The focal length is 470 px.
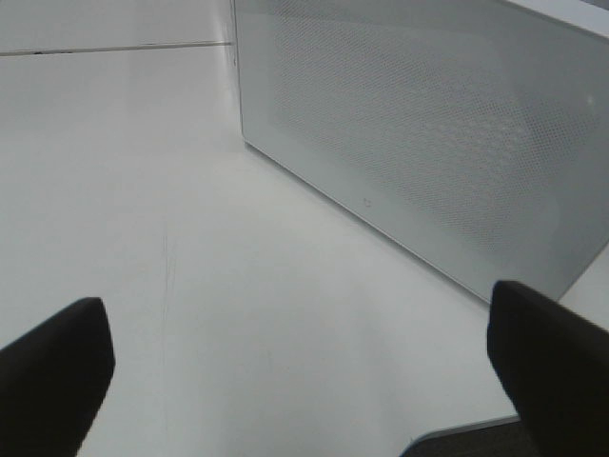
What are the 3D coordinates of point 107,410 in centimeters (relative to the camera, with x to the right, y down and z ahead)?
(-14.0, 14.6, 34.0)

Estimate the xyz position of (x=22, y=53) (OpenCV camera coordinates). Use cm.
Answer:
(-38.0, -20.9, 64.3)

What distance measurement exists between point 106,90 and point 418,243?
429 mm

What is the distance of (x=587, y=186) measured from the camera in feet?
0.924

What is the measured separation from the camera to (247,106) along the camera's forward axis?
0.484m

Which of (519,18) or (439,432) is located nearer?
(519,18)

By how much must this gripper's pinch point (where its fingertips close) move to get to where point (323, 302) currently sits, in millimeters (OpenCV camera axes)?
(18, 50, 283)

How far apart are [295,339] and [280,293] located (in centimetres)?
4.4

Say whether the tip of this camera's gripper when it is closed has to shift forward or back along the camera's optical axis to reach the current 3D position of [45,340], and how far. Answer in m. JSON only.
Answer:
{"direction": "back", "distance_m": 0.026}

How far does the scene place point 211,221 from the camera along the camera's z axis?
459 mm

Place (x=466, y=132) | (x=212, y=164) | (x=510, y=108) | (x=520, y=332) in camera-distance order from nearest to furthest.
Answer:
(x=520, y=332)
(x=510, y=108)
(x=466, y=132)
(x=212, y=164)

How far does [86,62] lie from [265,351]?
1.576 ft

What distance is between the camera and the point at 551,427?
98 mm

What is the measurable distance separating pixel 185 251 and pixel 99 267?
0.074 meters

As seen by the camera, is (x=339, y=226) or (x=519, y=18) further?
(x=339, y=226)

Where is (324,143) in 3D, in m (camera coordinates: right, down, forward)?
(0.020, -0.059, 0.432)

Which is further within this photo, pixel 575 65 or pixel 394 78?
pixel 394 78

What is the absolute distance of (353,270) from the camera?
16.77 inches

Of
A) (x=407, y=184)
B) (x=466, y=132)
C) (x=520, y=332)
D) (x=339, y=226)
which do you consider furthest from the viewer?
(x=339, y=226)

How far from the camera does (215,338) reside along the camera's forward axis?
379mm

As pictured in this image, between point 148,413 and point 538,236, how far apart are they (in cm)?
30.1

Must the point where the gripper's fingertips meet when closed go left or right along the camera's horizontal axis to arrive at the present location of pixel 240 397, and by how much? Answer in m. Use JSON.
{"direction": "left", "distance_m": 0.046}

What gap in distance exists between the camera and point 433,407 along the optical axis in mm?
349

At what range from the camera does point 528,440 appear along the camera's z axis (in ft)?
1.103

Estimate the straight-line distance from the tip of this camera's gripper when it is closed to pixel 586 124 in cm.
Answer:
22.5

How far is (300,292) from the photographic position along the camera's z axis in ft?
1.343
